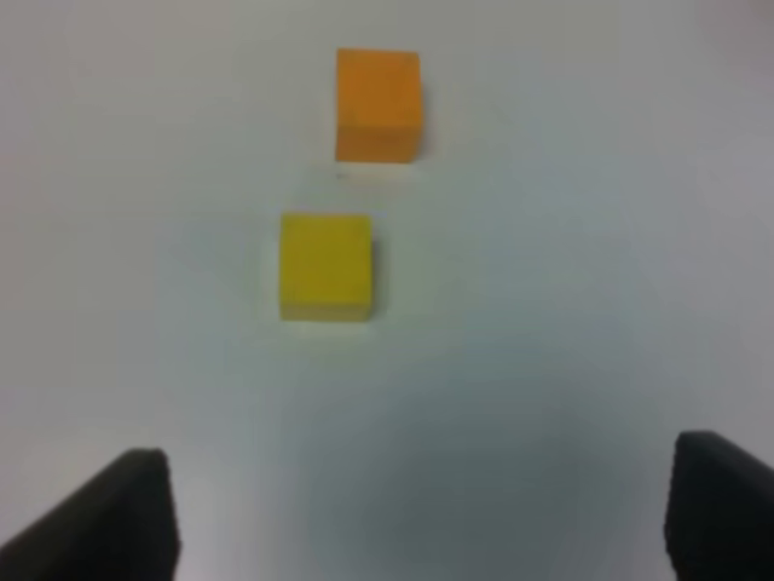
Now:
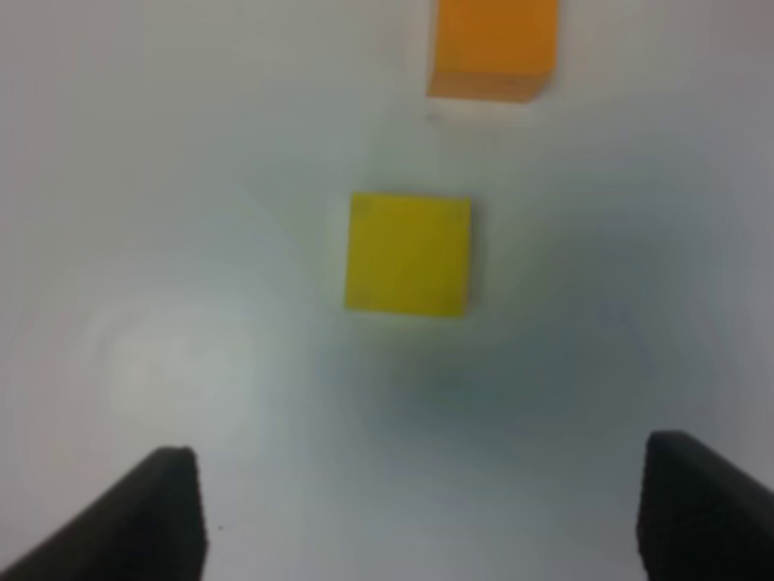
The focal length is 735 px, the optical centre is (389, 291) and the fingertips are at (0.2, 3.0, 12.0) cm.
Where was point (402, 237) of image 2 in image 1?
[321, 244]
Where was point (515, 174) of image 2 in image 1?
[406, 214]
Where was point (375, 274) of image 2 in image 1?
[301, 273]
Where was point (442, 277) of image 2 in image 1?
[352, 272]
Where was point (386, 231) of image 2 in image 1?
[308, 240]
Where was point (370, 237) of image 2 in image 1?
[296, 245]
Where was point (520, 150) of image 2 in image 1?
[408, 197]
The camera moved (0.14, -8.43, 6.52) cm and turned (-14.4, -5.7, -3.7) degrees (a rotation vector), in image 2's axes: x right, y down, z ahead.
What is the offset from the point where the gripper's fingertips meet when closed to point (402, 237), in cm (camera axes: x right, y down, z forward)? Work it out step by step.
Same point in image 1: (321, 244)
Lens distortion: small
With the camera's turn undone = (321, 244) rotated by (14.4, 5.7, 3.7) degrees = (403, 50)
Shift in y = 50 - 237 = -187 px
Pixels from centre = 50 - 291 = -241 px
Depth = (focal length × move down - pixels from centre × move ahead) / shift = (735 × (-8.43) - (-241) × 6.52) / (-187) = (-6196.05 - (-1571.32)) / (-187) = -4624.73 / (-187) = 24.7 cm
Right of the camera = (x - centre x) × depth / focal length = (402 - 389) × 24.7 / 735 = 0.4 cm
Down from the camera = (y - centre y) × depth / focal length = (237 - 291) × 24.7 / 735 = -1.8 cm
From the fingertips = (right, down, depth) - fingertips = (0.4, -1.8, 24.7) - (0.2, 3.0, 12.0) = (0.2, -4.8, 12.7) cm
Between the fingers? no
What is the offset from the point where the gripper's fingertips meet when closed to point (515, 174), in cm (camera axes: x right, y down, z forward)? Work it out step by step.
Same point in image 1: (406, 214)
Lens distortion: small
With the camera's turn undone = (406, 214) rotated by (14.4, 5.7, 3.7) degrees = (495, 20)
Shift in y = 20 - 174 = -154 px
Pixels from centre = 20 - 291 = -271 px
Depth = (focal length × move down - pixels from centre × move ahead) / shift = (735 × (-8.43) - (-271) × 6.52) / (-154) = (-6196.05 - (-1766.92)) / (-154) = -4429.13 / (-154) = 28.8 cm
Right of the camera = (x - centre x) × depth / focal length = (515 - 389) × 28.8 / 735 = 4.9 cm
Down from the camera = (y - centre y) × depth / focal length = (174 - 291) × 28.8 / 735 = -4.6 cm
From the fingertips = (right, down, depth) - fingertips = (4.9, -4.6, 28.8) - (0.2, 3.0, 12.0) = (4.7, -7.6, 16.8) cm
Between the fingers? no
